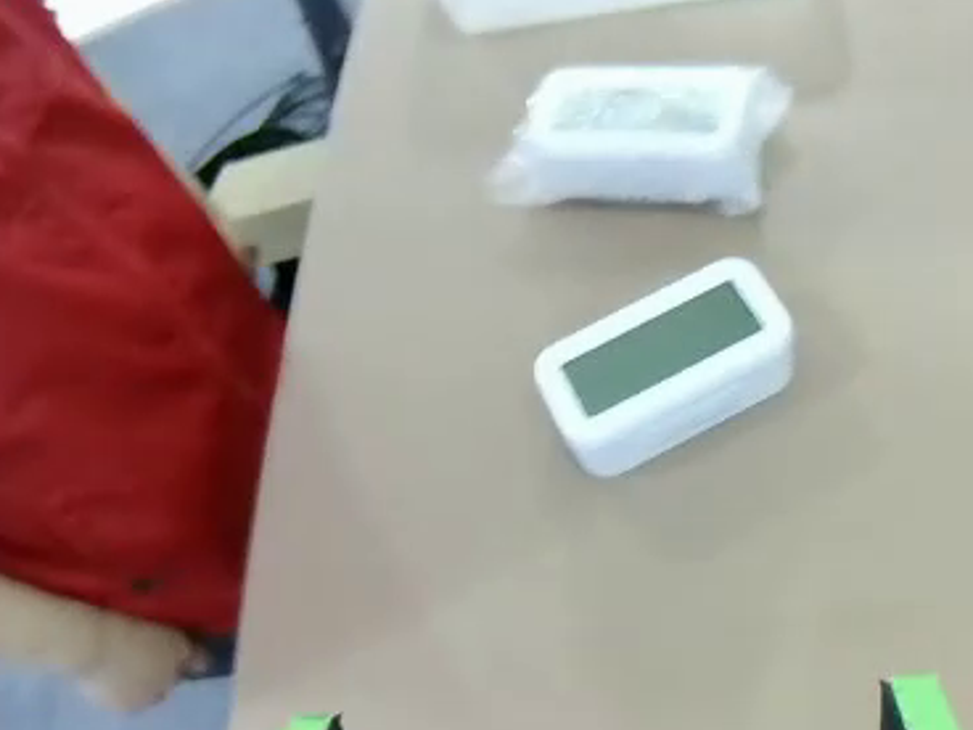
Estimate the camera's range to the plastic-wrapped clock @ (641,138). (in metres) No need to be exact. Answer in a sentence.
Seen from the camera, the plastic-wrapped clock @ (641,138) lies at a depth of 0.58 m.
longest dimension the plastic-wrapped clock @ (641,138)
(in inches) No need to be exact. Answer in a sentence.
The object referred to as the plastic-wrapped clock @ (641,138) is roughly 6 in long.
